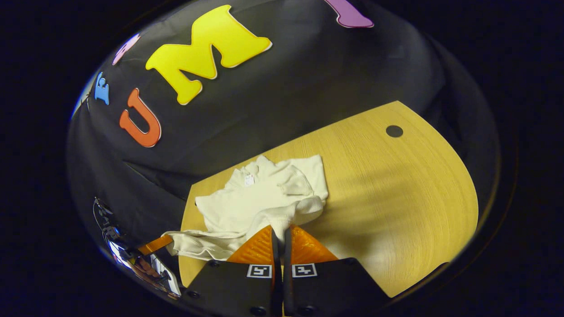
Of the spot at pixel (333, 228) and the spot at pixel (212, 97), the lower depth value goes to the spot at pixel (333, 228).
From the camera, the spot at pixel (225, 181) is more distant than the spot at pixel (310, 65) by 27 cm.
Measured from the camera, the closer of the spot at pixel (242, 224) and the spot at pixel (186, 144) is the spot at pixel (242, 224).
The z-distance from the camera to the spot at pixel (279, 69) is 34 cm.
